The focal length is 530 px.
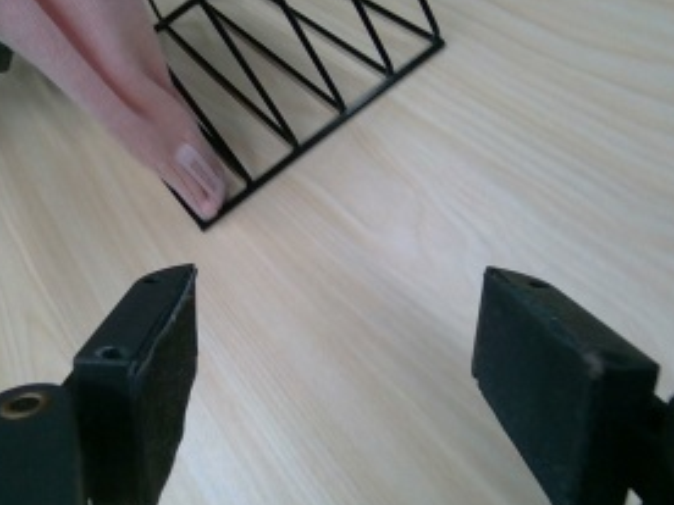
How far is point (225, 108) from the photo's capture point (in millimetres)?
311

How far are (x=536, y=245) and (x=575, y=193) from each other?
2.8 centimetres

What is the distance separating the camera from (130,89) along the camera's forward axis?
0.690ft

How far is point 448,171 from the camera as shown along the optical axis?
24.7 cm

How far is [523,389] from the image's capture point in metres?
0.09

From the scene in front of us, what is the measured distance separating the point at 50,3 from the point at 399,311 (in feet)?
0.57

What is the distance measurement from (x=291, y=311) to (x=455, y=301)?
0.07m

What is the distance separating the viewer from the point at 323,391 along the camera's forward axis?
208mm

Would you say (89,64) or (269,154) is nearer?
(89,64)

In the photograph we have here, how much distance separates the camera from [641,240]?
0.683 feet

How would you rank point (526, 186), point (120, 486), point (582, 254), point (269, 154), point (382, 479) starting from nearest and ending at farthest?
point (120, 486) → point (382, 479) → point (582, 254) → point (526, 186) → point (269, 154)

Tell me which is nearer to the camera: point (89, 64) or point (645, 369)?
point (645, 369)

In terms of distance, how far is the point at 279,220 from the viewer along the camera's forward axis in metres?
0.26

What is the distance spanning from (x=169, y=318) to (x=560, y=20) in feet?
0.88

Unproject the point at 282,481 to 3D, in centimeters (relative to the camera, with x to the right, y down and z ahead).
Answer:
(-2.1, 8.6, 19.4)

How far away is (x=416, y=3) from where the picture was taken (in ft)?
1.03

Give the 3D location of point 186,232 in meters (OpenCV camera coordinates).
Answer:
(-0.078, -0.010, 0.269)

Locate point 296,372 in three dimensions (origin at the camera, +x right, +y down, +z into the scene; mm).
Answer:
(-17, 49, 215)

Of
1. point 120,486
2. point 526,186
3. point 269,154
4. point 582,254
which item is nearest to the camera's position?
point 120,486

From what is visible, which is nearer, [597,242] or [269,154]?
[597,242]

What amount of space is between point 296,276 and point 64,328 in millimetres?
126

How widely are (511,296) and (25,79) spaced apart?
430 millimetres

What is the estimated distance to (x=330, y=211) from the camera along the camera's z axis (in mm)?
253
